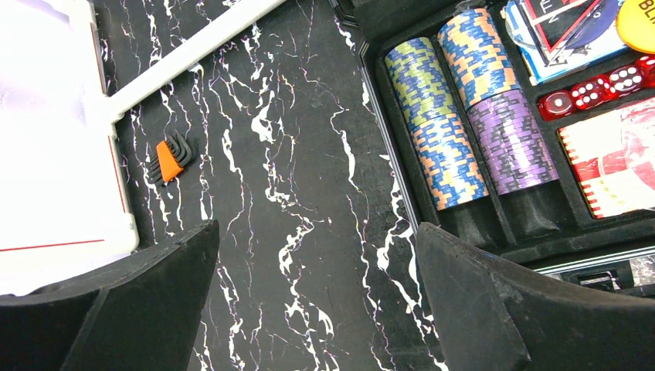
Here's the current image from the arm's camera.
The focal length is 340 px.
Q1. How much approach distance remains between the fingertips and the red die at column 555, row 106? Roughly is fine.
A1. Still 0.11 m.

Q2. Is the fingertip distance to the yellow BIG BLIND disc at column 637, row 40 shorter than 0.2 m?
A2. No

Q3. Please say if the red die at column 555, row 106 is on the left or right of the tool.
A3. Hmm, right.

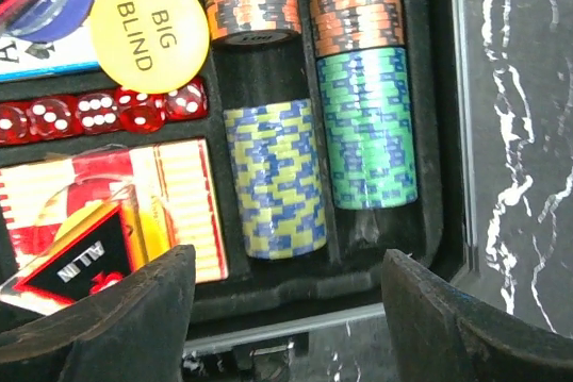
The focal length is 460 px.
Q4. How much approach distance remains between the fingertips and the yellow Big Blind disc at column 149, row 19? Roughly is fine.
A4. Still 0.10 m.

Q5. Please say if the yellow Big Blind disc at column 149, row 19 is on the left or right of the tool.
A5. Hmm, left.

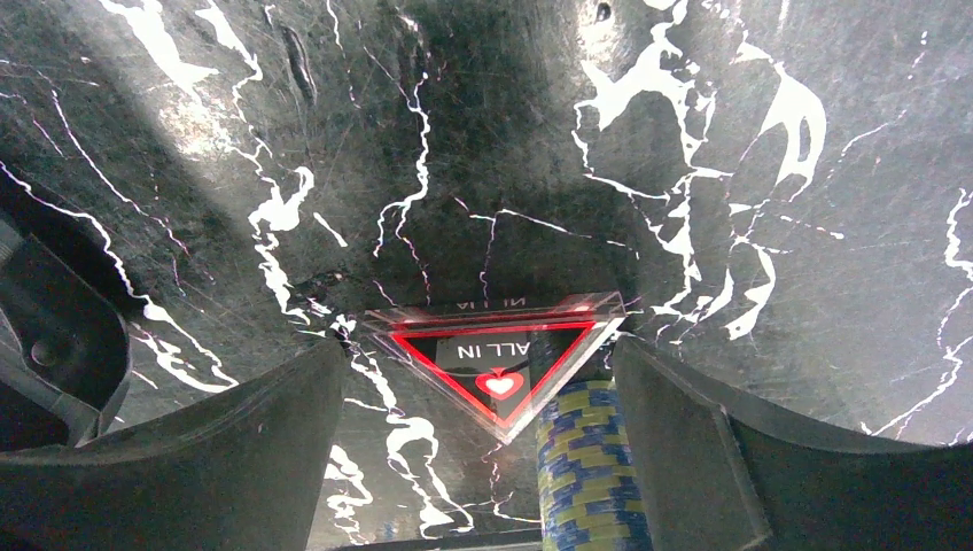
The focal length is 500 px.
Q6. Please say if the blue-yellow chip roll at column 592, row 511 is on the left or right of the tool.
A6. Hmm, right.

